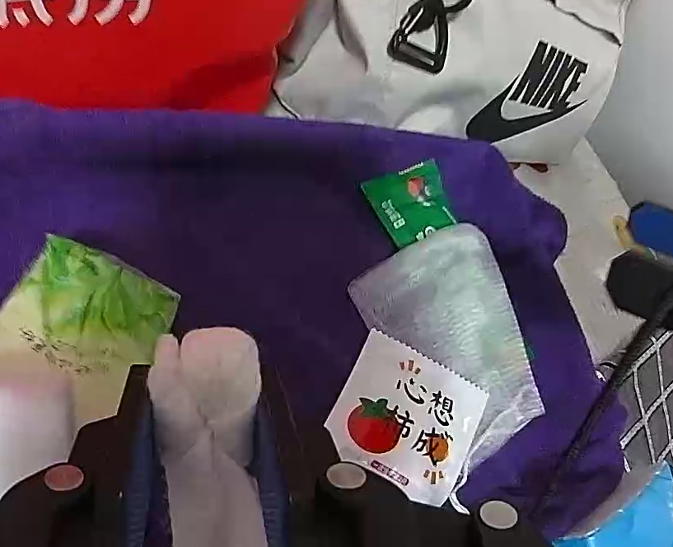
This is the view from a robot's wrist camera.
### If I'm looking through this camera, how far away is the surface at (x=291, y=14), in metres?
0.18 metres

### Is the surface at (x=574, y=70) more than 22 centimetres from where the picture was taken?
yes

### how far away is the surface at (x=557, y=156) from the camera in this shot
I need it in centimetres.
40 centimetres

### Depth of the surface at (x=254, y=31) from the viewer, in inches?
7 inches

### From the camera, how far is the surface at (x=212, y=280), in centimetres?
20 centimetres

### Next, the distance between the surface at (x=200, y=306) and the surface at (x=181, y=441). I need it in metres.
0.09 metres

